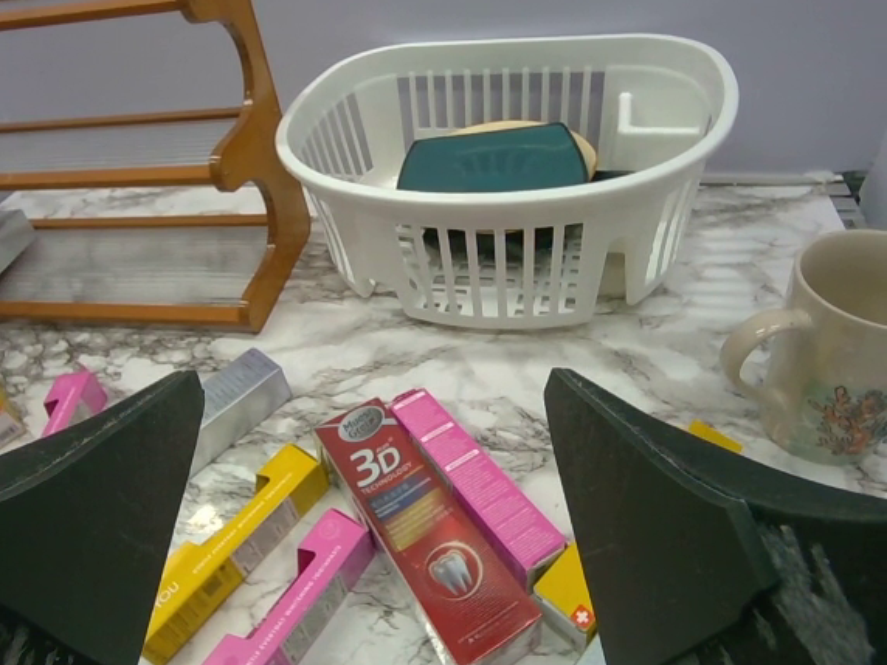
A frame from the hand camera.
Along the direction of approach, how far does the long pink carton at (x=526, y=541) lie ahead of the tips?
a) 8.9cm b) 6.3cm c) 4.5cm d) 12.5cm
c
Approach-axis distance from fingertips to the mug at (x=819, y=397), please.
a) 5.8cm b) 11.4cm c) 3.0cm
b
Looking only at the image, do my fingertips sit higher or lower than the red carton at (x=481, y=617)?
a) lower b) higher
b
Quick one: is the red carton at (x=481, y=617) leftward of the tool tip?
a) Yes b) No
b
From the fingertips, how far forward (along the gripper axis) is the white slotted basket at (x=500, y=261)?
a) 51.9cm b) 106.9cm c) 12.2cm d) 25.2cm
d
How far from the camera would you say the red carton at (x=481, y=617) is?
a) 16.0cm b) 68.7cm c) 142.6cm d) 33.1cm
d
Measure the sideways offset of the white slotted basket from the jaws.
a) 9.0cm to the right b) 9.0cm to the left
a
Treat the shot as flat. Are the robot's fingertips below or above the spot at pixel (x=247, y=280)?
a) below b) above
a
